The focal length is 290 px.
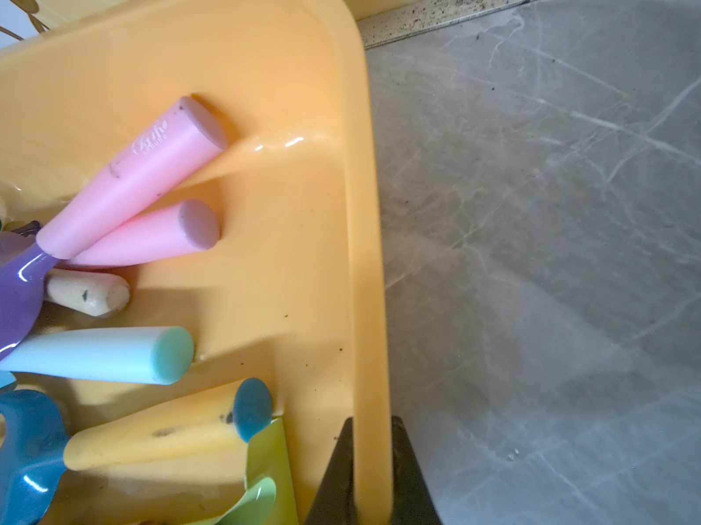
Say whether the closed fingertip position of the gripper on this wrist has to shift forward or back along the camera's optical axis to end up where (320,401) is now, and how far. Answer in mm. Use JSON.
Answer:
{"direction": "forward", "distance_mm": 39}

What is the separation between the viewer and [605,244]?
0.115 metres

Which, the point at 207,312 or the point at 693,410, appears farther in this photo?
the point at 207,312

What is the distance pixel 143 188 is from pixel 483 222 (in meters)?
0.156

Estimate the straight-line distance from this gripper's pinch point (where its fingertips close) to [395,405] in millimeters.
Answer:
38

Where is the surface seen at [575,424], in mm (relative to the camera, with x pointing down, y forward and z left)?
(58, 108, -86)

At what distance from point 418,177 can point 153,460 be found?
171 millimetres

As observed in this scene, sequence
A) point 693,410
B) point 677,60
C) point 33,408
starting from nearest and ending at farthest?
point 693,410 → point 677,60 → point 33,408

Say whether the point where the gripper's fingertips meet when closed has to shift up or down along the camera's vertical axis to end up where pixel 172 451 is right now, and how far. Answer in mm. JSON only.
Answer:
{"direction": "down", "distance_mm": 24}

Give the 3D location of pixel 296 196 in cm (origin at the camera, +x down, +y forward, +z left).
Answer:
(-3.1, 14.9, 2.6)

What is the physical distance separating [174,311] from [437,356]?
0.444 feet

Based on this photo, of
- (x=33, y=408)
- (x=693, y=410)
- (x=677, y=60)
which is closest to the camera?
(x=693, y=410)

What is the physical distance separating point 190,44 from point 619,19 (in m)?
0.187

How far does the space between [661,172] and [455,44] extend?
4.29 inches

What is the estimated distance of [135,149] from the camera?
0.135 m

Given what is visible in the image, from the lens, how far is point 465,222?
0.134m

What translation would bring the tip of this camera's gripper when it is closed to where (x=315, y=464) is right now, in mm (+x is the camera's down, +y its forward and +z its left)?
(32, 36, 21)

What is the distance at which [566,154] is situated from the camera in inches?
4.96

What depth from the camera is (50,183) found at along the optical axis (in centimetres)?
18.5

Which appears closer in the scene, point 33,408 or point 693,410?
point 693,410

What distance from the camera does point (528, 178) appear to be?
0.129 meters

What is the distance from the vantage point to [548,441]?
0.110 m

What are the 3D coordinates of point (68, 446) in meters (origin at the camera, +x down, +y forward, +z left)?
(0.082, 0.148, 0.134)

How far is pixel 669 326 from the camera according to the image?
0.104 meters

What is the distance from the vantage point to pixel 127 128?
0.154 metres

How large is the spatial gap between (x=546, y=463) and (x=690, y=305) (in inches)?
3.05

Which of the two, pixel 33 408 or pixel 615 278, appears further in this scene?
pixel 33 408
